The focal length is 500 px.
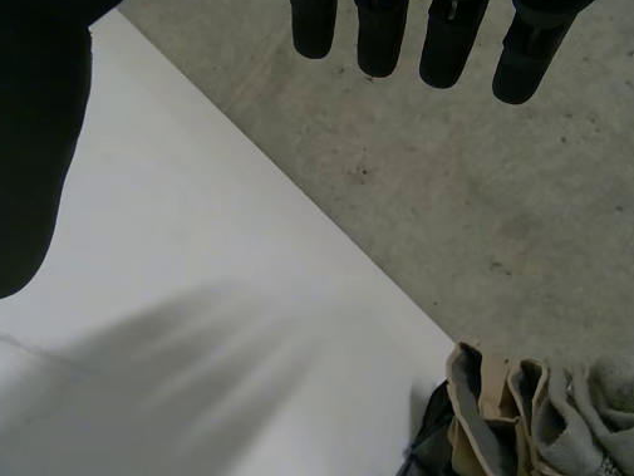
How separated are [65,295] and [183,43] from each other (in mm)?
574

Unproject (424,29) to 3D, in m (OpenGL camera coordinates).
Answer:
(0.131, 0.254, -0.615)

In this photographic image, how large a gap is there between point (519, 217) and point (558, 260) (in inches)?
2.67

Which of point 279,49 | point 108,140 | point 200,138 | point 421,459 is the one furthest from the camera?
point 279,49

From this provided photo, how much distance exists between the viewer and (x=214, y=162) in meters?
0.518

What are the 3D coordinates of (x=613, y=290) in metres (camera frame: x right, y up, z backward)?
(0.345, -0.062, -0.593)

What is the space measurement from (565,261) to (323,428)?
43.1 cm

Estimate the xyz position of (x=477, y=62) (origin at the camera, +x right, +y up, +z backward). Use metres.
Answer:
(0.190, 0.208, -0.602)

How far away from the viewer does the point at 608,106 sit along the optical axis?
22.43 inches

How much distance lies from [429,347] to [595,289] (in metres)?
0.214

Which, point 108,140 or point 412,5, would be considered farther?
point 412,5

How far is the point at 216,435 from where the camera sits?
0.235 m

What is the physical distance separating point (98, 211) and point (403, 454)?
0.262 metres

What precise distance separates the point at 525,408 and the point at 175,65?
64.1 cm

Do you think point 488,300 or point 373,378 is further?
point 488,300

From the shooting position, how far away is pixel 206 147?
537mm

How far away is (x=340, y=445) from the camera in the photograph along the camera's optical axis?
29.8 centimetres

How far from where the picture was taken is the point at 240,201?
1.591 ft

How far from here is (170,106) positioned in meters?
0.560

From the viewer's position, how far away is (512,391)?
33.5 cm

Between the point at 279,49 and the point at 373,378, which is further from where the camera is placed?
the point at 279,49

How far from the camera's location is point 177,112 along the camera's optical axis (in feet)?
1.832

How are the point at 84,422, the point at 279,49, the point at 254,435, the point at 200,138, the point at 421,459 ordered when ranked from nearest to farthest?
the point at 84,422
the point at 254,435
the point at 421,459
the point at 200,138
the point at 279,49
